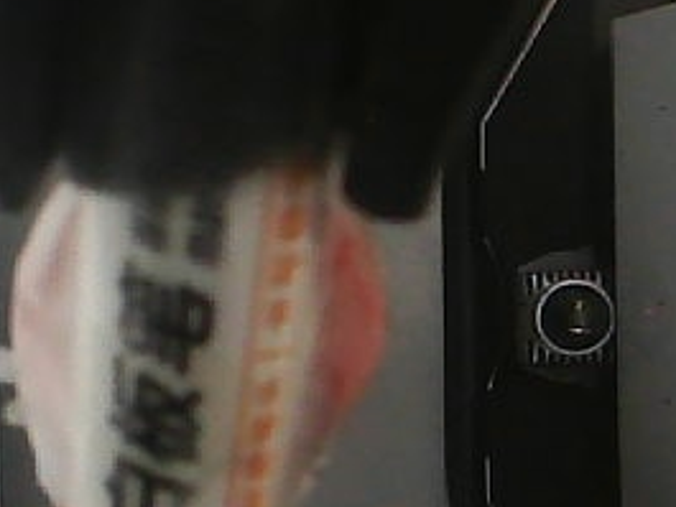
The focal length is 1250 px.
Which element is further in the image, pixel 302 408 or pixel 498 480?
pixel 498 480

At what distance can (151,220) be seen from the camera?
2.94 inches

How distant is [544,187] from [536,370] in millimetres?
126

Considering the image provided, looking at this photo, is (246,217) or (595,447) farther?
(595,447)

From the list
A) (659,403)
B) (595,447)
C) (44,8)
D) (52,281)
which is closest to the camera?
(44,8)

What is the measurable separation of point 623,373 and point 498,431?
4.81 inches

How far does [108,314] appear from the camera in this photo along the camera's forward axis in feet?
0.260

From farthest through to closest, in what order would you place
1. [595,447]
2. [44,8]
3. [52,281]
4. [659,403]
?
[595,447] > [659,403] > [52,281] > [44,8]

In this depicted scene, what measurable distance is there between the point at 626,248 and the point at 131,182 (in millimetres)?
762

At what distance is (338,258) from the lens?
8.8 cm

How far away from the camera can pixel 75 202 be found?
79mm

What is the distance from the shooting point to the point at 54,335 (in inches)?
3.53

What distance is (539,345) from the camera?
85.0 centimetres

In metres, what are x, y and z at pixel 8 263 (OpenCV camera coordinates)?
(-0.098, 0.003, 0.365)

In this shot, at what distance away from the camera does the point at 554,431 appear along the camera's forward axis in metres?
0.877

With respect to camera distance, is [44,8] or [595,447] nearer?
[44,8]

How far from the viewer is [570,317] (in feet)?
2.750

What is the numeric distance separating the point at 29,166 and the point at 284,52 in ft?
0.063

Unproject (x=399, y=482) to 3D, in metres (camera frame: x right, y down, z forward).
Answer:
(0.049, 0.186, 1.021)

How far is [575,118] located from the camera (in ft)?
2.914

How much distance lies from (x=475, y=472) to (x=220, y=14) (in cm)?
90.0

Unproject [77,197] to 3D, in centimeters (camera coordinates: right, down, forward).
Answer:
(-1.6, -0.4, 7.8)
